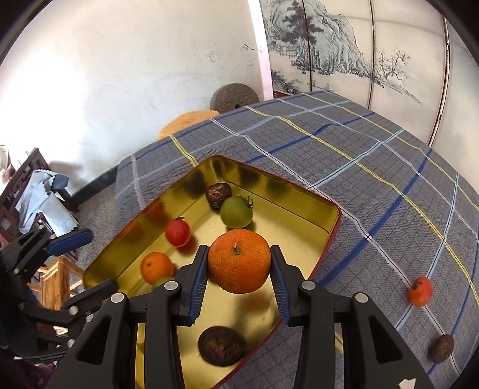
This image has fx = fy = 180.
<question>Suppose the red tomato at pixel [177, 231] doesn't move. Would the orange at pixel [238, 255] have to travel farther from the camera or closer to the camera to reach it?</question>
<answer>farther</answer>
<question>For the dark brown fruit at pixel [221, 346] to reach the red tomato at pixel [177, 231], which vertical direction in the image does it need to move?</question>
<answer>up</answer>
<question>The orange at pixel [238, 255] remains still. In the picture, must the dark brown fruit at pixel [221, 346] travel down or up to get to it?</question>
<answer>up</answer>
<question>Would the orange at pixel [238, 255] be too wide to fit between fingers spread 4 inches apart?</question>
<answer>no</answer>
<question>To reach the red tomato at pixel [177, 231], which is stationary, would the dark brown fruit at pixel [221, 346] move closer to the camera or farther from the camera?</question>
<answer>farther</answer>
